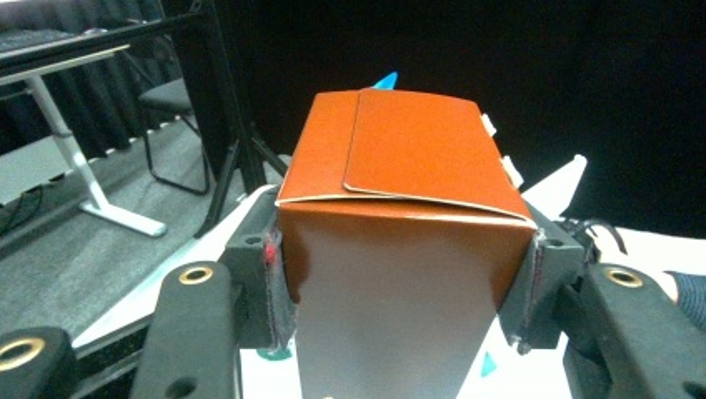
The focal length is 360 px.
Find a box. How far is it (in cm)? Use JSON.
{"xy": [408, 228], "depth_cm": 7.7}
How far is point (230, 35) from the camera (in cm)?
130.4
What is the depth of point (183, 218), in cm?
158.2
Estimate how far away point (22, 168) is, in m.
1.398
